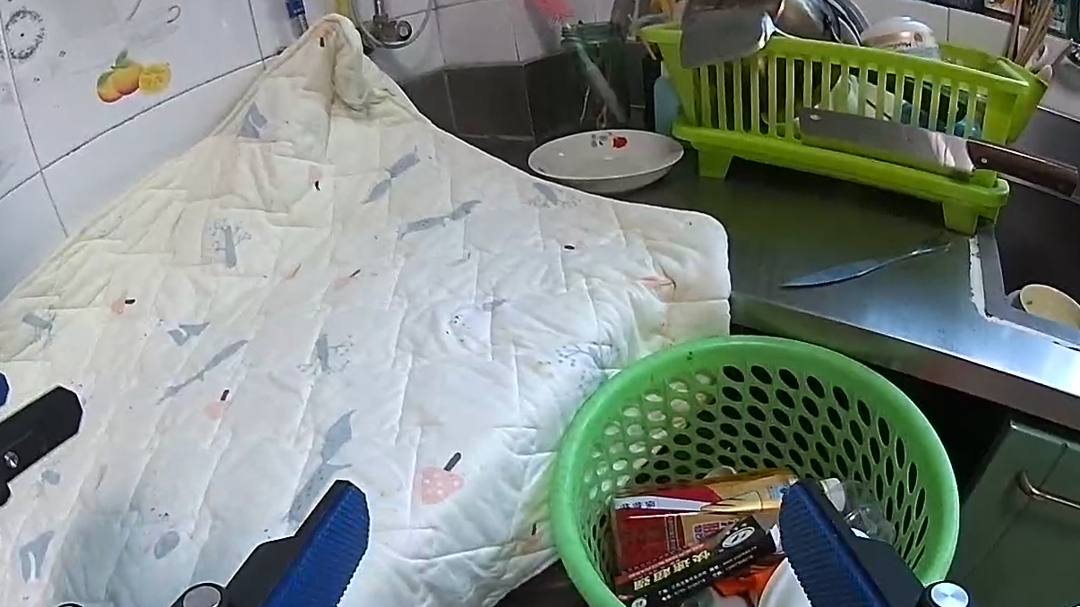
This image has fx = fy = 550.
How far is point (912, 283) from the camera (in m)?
0.415
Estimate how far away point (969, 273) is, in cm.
41.6
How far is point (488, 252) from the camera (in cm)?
50.4
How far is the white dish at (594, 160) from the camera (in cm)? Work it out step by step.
Real size ≈ 17.8 cm
Edges: (529, 166), (679, 158)
Apparent size = √((679 − 529)² + (166 − 158)²) = 150 px
Distance = focal length × real size ÷ apparent size = 550 × 17.8 ÷ 150 = 65.3 cm
